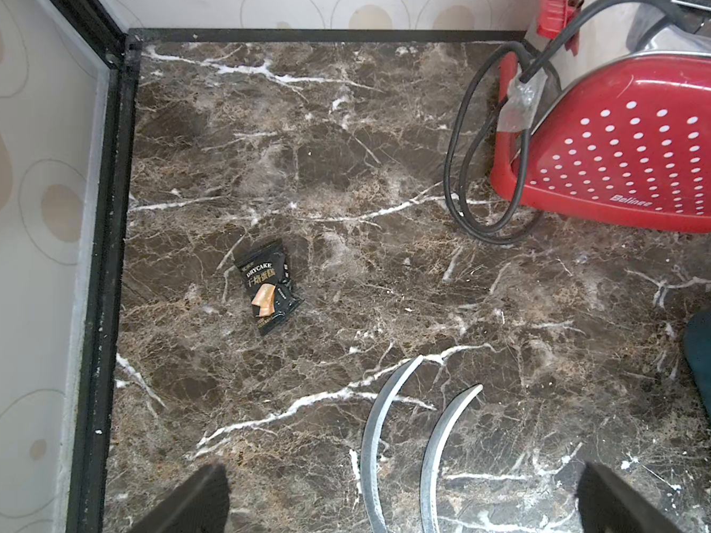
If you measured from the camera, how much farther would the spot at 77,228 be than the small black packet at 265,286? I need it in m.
Around 0.083m
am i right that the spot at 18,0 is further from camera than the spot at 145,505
Yes
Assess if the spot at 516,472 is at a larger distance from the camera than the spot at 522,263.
No
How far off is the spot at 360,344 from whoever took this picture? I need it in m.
Around 0.370m
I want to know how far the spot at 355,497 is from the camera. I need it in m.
Around 0.334m
